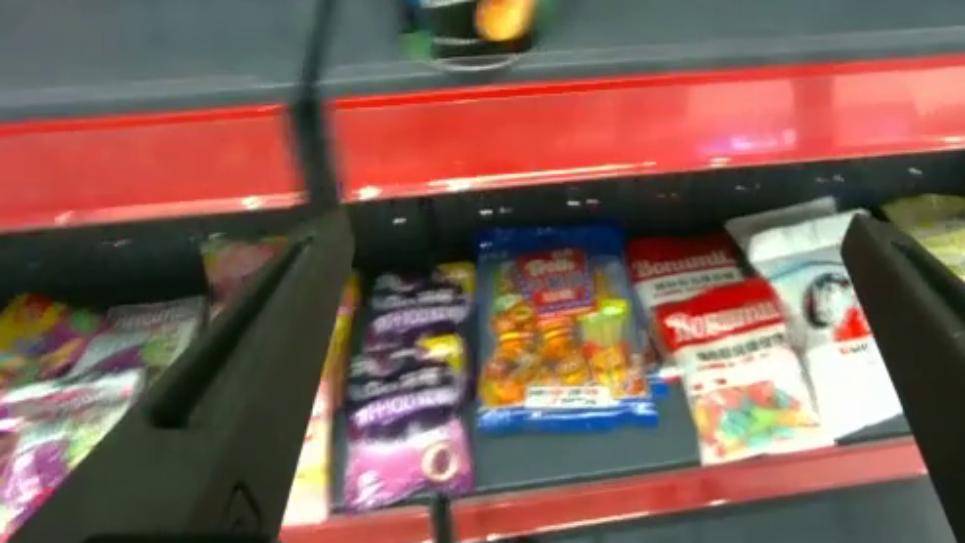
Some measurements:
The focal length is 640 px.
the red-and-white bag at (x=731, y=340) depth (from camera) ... 24 inches.
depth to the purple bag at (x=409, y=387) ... 23 inches.
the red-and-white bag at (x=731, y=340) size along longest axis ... 6 inches.
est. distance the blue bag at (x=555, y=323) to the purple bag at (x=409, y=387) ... 6 inches.
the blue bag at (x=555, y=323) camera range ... 24 inches.
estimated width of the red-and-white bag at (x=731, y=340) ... 4 inches.
